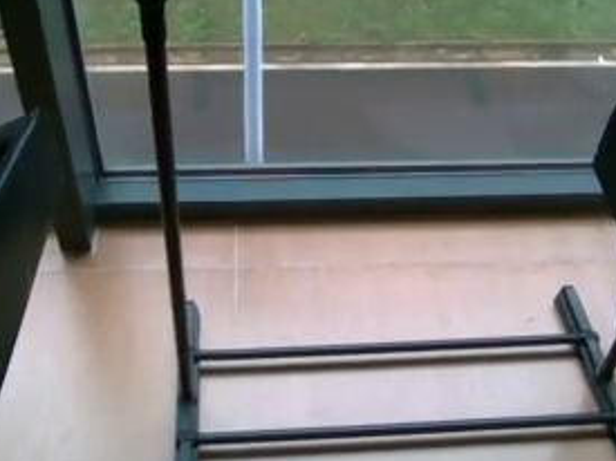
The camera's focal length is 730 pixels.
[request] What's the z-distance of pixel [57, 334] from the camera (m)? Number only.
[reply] 1.416
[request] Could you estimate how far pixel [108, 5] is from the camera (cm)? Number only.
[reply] 135.4
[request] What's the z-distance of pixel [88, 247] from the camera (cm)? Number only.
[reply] 155.7
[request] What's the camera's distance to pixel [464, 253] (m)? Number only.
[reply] 1.602
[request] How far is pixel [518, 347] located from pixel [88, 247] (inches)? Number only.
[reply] 35.4
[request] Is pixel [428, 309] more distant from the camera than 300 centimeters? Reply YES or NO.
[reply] NO
